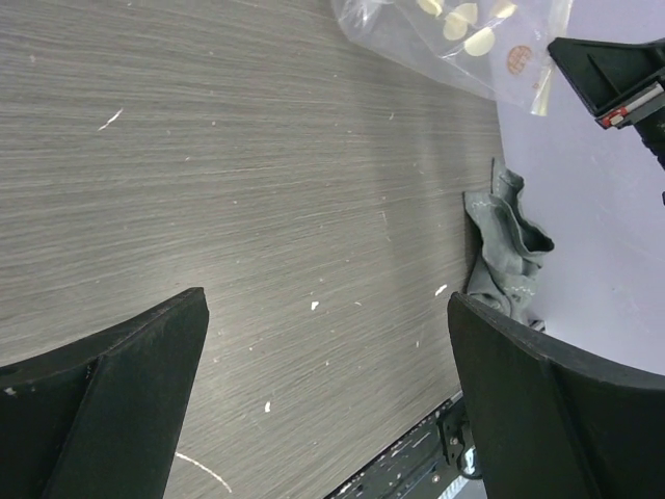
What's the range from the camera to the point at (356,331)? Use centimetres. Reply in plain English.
Somewhere near 45.6 centimetres.

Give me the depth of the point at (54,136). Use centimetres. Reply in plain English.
Maybe 27.2 centimetres.

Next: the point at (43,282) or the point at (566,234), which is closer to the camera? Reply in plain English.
The point at (43,282) is nearer.

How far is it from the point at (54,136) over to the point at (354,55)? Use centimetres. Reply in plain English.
I get 34.3 centimetres.

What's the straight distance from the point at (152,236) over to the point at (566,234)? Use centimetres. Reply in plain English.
My estimate is 73.0 centimetres.

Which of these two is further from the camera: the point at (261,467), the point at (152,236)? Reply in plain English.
That would be the point at (261,467).

